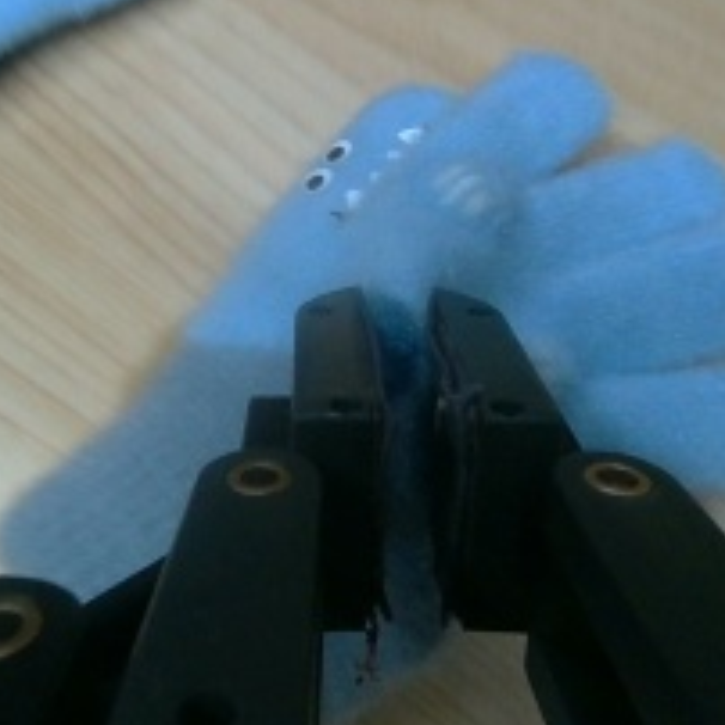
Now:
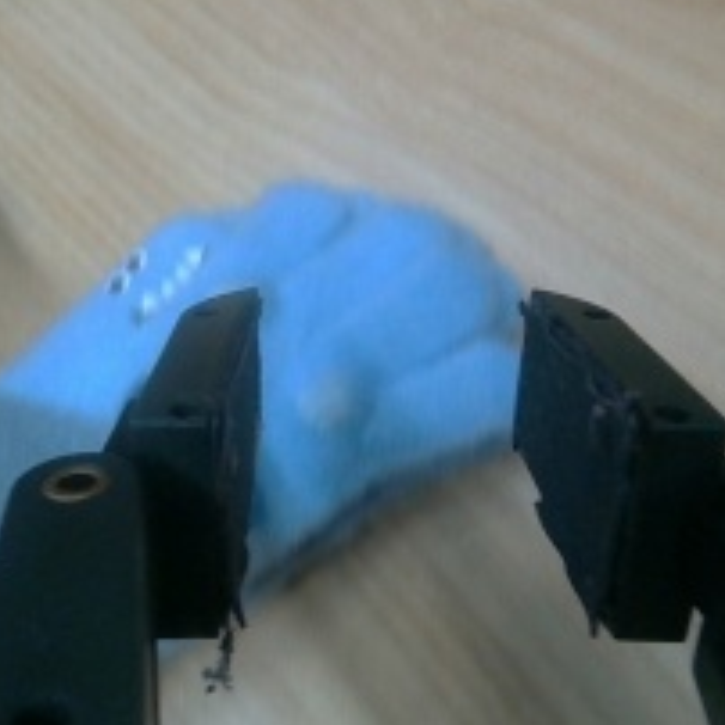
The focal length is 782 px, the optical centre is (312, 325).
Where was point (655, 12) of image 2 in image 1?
out of view
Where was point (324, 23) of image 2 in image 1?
out of view
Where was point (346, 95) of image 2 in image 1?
out of view
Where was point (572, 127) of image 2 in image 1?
out of view
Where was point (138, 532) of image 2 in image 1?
on the gripper
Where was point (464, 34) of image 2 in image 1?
out of view
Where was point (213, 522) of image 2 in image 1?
on the gripper
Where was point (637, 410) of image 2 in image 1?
on the gripper
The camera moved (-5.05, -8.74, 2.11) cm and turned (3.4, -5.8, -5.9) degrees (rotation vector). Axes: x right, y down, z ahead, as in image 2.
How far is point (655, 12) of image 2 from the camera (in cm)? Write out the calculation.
In image 1: out of view, so can't triangulate
Depth by eye ≈ 20.6 cm
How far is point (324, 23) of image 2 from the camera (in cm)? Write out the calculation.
In image 1: out of view, so can't triangulate
Depth by eye ≈ 21.8 cm
